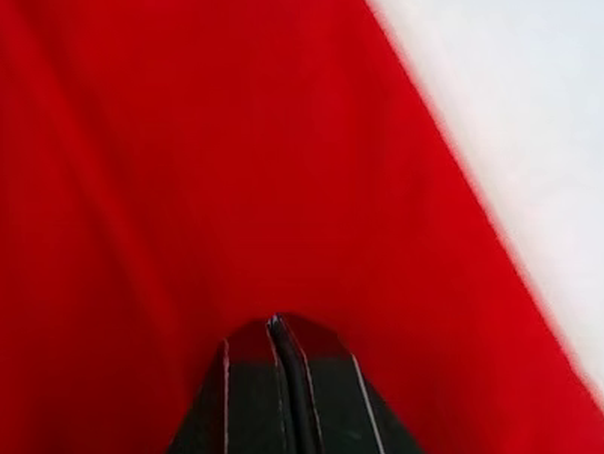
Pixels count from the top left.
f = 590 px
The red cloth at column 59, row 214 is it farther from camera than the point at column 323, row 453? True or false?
True
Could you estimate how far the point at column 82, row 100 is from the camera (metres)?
About 0.101 metres
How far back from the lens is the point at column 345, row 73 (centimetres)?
About 11.2 centimetres
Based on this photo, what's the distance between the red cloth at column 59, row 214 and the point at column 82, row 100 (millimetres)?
About 21 millimetres
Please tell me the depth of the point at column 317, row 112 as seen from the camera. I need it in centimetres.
About 10.8 centimetres
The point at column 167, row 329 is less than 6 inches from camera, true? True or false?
True
